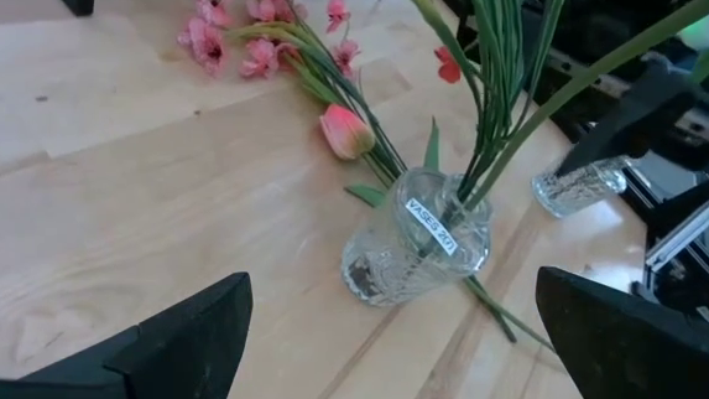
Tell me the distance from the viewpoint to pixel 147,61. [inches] Around 10.9in.
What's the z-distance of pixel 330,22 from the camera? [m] Close to 0.432m.
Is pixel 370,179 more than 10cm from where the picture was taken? Yep.
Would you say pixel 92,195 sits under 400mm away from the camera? Yep.
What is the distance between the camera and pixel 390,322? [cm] That's 26.7cm.
